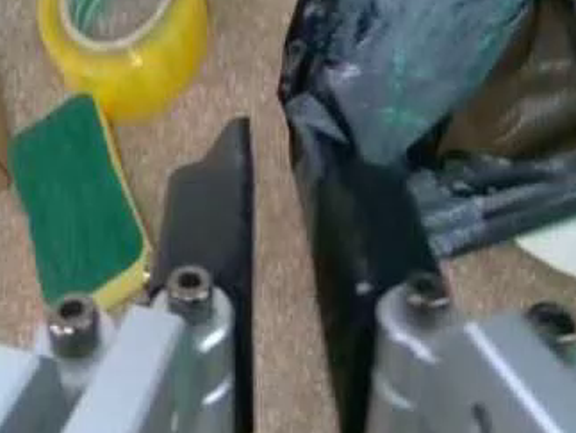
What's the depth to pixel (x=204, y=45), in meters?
0.422 meters.
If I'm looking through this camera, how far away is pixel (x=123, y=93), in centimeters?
39.6 centimeters.
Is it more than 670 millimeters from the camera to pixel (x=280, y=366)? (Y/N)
N.
